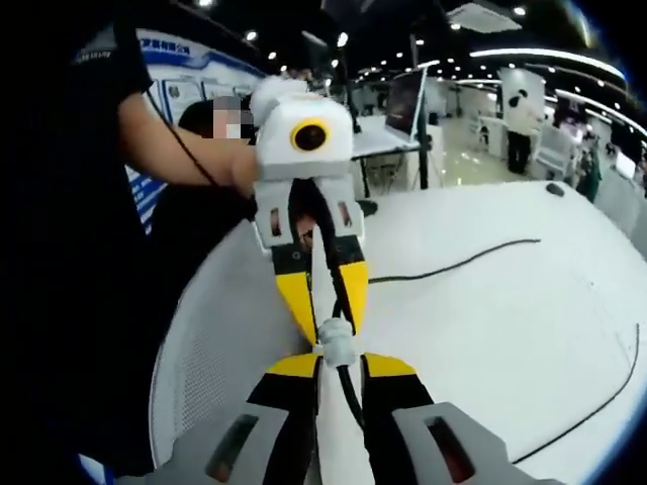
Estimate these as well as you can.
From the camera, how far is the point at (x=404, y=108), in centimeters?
53.1 centimeters.
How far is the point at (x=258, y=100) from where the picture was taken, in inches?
5.1 inches.
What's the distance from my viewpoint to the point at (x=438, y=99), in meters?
3.982 meters.
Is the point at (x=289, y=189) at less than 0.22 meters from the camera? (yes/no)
Yes.
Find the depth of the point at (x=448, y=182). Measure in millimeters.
2349 millimeters.
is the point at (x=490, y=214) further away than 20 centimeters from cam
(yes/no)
Yes.
